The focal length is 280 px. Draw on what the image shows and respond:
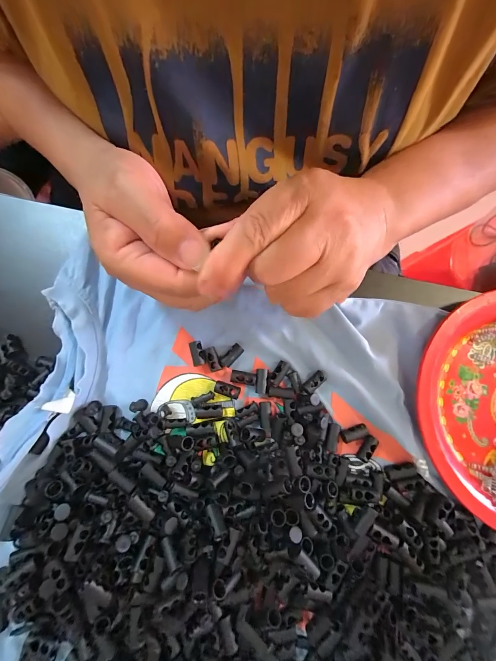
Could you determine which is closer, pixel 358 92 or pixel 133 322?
pixel 358 92

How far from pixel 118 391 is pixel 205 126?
0.611 ft

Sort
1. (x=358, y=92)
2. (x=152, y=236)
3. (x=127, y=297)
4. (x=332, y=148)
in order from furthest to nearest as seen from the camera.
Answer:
(x=127, y=297), (x=332, y=148), (x=358, y=92), (x=152, y=236)

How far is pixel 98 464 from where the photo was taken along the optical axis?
0.602 feet

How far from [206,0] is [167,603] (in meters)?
0.321

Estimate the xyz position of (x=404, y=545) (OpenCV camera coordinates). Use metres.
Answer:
(0.098, 0.134, 0.173)

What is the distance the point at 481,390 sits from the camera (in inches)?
8.01

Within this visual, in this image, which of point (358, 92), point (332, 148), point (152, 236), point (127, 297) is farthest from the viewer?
point (127, 297)

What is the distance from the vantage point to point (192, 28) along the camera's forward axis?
0.481ft

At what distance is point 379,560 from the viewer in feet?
0.587

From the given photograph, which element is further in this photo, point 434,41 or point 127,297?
point 127,297

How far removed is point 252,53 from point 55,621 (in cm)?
34.3

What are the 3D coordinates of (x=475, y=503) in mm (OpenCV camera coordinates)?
(148, 112, 180)

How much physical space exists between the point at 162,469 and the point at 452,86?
299 mm

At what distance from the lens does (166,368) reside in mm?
205

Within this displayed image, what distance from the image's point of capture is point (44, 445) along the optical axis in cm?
18.9

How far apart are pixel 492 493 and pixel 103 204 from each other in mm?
300

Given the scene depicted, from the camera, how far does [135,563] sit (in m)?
0.162

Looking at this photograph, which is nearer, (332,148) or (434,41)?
(434,41)

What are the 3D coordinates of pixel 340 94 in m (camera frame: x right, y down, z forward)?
(0.054, -0.137, 0.161)

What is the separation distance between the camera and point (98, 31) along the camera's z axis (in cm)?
14.7

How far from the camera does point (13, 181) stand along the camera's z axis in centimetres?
40.9

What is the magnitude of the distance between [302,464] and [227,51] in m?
0.249
